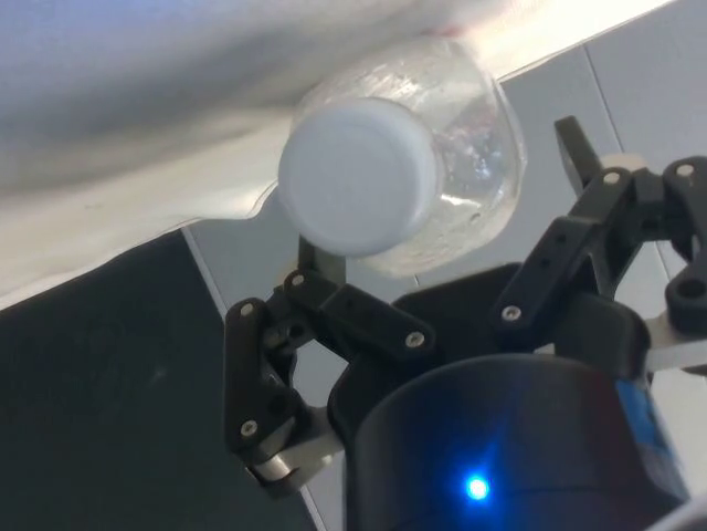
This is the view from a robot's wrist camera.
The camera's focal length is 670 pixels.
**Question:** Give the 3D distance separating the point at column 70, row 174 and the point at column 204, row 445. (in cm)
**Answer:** 103.8 cm.

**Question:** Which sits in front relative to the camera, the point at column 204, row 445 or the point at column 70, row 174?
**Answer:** The point at column 70, row 174.

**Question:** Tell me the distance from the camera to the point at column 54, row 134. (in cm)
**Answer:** 13.6 cm.

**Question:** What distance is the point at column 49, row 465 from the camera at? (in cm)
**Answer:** 89.3 cm.

